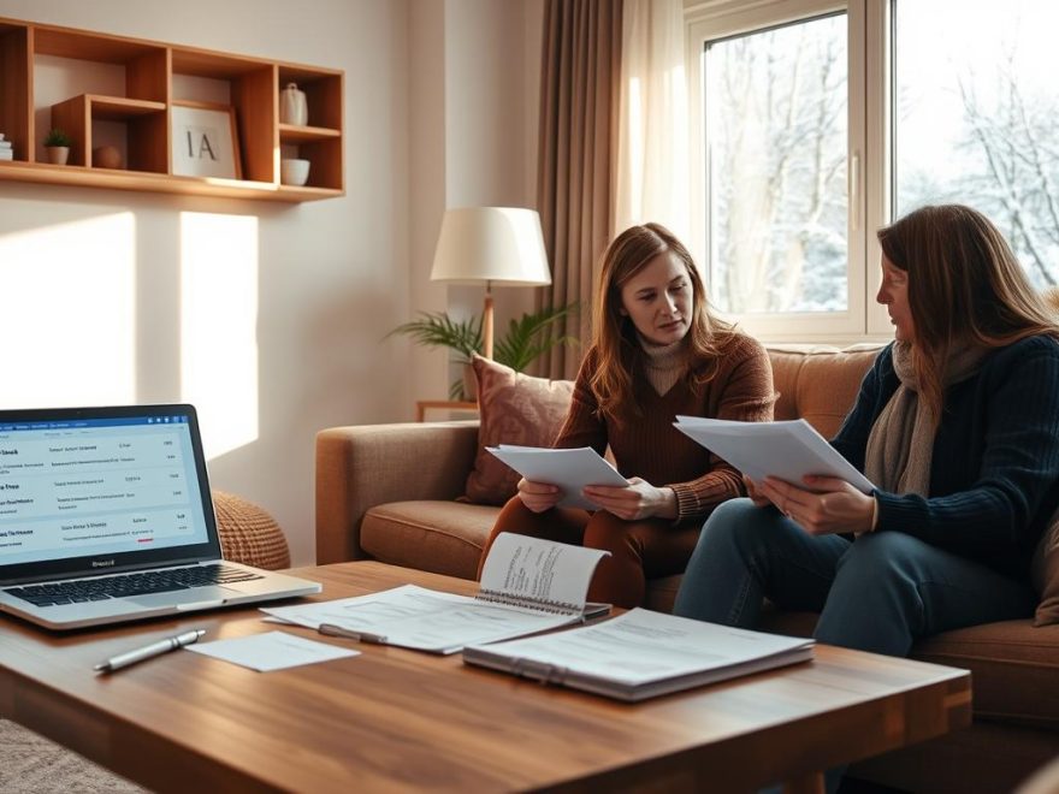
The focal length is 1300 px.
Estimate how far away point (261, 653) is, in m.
1.377
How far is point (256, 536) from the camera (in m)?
3.404
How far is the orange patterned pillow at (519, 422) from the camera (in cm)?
333.8
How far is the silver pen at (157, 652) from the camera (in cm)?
135.2
